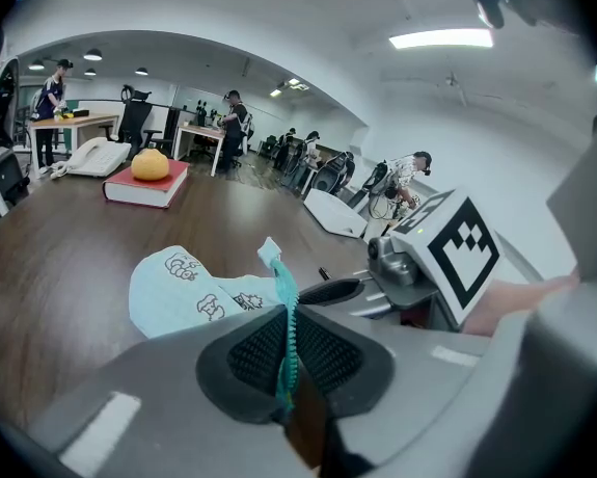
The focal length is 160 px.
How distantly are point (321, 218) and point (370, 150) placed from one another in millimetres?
3306

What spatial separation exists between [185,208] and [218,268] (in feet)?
0.713

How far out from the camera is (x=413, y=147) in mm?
2212

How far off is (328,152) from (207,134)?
2980 mm

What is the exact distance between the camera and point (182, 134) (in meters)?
1.983

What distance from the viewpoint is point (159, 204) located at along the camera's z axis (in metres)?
0.290

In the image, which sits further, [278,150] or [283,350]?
[278,150]

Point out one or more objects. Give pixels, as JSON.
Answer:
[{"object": "pouch", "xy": [187, 292]}]

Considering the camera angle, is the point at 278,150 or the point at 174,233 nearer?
the point at 174,233

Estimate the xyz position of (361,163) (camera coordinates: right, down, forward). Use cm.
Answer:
(145.8, -169.8, 319.8)

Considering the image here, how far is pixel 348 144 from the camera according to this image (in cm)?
330.8

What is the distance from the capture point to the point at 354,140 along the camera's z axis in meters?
3.153

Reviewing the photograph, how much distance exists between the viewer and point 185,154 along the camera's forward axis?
8.997 ft

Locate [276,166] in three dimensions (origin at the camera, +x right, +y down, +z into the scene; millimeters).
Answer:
(-731, -2457, 4941)

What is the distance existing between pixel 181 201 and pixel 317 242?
1.379 ft

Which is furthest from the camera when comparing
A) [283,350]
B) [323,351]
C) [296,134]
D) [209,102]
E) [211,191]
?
[296,134]

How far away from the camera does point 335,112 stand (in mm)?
3546

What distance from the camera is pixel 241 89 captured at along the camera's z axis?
3.631m
